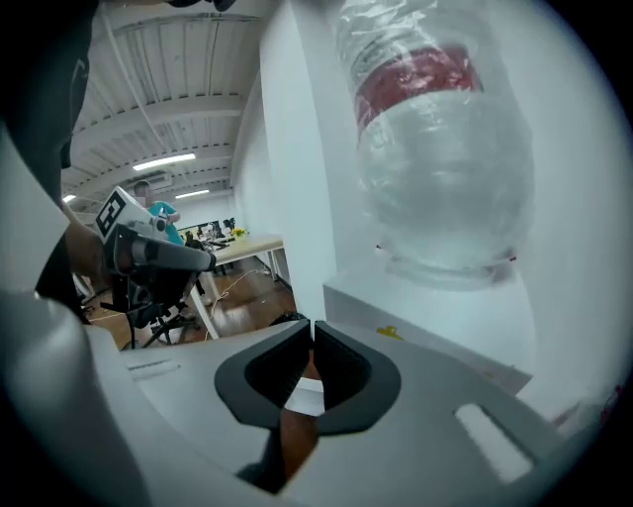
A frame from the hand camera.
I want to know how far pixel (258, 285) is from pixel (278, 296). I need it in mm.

Looks like 585 millimetres.

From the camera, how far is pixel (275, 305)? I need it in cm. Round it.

That's 175 centimetres.

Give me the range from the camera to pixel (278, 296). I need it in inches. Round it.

That's 76 inches.

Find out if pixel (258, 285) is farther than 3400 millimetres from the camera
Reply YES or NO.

NO

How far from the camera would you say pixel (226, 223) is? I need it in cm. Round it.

Its depth is about 408 centimetres.

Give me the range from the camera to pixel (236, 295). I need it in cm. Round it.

I'd say 208 centimetres.

